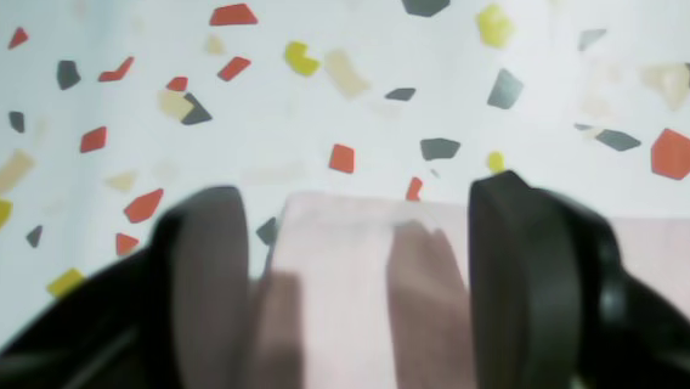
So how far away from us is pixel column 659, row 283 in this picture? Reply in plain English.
Pixel column 659, row 283 appears at a camera distance of 6.2 in.
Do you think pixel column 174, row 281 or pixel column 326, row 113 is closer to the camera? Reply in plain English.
Of pixel column 174, row 281 and pixel column 326, row 113, the camera is closer to pixel column 174, row 281.
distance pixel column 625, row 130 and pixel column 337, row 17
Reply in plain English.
The direct distance between pixel column 625, row 130 and pixel column 337, row 17 works out to 3.6 in.
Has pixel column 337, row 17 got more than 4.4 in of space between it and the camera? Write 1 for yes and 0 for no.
1
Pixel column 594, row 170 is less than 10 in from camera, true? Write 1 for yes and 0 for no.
1
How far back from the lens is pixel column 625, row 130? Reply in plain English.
Pixel column 625, row 130 is at a depth of 7.0 in.
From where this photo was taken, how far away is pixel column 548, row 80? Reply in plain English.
By my estimate, pixel column 548, row 80 is 7.4 in from the camera.
